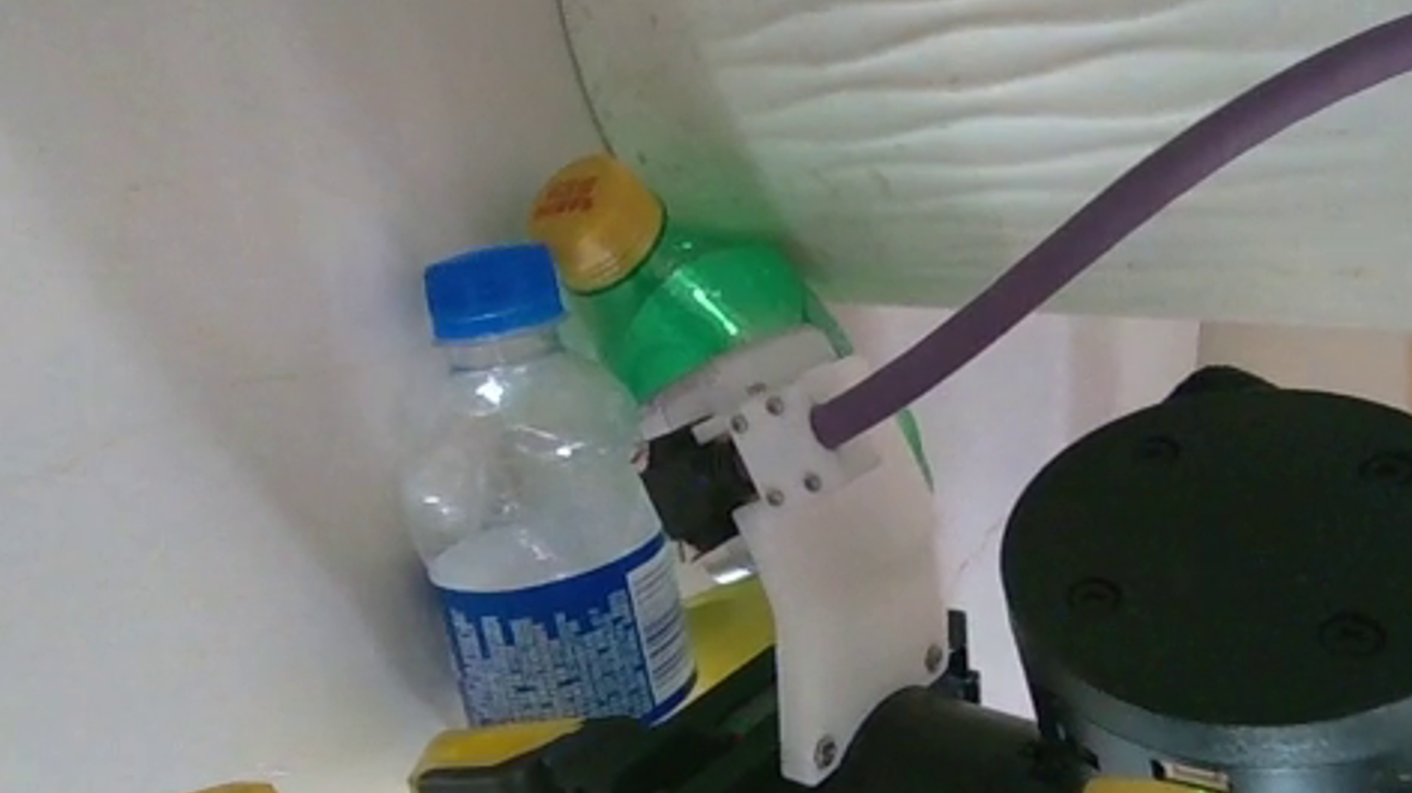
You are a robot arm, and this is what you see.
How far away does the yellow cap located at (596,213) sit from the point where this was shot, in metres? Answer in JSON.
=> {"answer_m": 0.279}
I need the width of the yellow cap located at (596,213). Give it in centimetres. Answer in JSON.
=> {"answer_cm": 2.7}
